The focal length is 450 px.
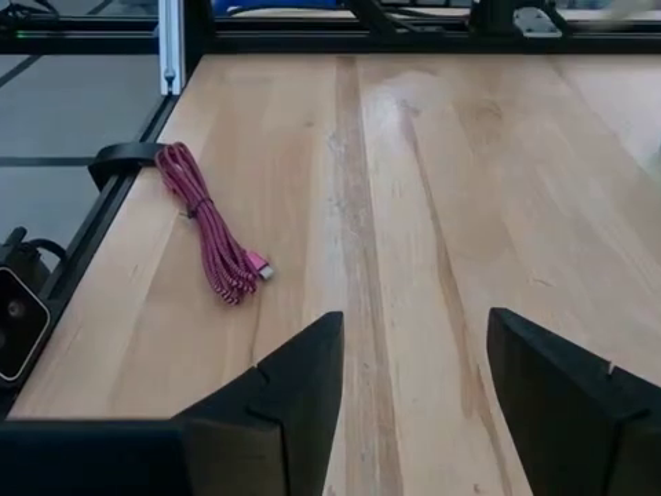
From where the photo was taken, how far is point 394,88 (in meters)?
0.479

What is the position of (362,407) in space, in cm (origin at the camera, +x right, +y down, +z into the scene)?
(1.6, 7.8, 21.9)

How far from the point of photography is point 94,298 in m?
0.280

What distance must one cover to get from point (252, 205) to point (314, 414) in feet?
0.910

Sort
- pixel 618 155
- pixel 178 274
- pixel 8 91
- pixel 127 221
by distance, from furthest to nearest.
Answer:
pixel 8 91
pixel 618 155
pixel 127 221
pixel 178 274

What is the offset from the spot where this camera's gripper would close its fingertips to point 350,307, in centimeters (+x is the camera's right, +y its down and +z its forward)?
(-0.8, 1.6, 15.8)

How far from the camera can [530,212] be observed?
1.055ft

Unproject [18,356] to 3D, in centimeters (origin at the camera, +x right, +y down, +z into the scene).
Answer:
(-15.3, 5.3, 23.2)

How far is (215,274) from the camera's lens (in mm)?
273

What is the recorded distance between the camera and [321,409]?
79 mm

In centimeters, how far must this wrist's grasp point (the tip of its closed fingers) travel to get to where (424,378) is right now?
13.3

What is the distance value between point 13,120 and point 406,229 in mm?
2481

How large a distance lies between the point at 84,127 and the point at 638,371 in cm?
237.6

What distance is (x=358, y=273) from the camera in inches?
11.20

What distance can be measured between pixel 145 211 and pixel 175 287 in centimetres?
8.6

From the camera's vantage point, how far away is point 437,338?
246 mm

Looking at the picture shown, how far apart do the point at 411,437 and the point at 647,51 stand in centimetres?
61.0

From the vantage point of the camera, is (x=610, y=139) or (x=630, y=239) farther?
(x=610, y=139)

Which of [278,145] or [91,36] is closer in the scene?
[278,145]

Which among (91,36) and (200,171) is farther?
(91,36)

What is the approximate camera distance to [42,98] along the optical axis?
2.347 meters

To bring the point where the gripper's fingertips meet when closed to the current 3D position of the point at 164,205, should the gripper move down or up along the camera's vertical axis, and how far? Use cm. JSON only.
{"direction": "up", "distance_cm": 5.0}

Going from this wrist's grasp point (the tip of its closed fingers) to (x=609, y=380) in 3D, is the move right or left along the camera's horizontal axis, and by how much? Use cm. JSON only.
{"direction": "right", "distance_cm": 2.2}

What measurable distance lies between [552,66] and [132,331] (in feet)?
1.742

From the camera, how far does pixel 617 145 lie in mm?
386

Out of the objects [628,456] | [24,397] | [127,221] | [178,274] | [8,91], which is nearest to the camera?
[628,456]

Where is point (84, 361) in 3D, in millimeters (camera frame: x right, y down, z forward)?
(-130, 60, 248)
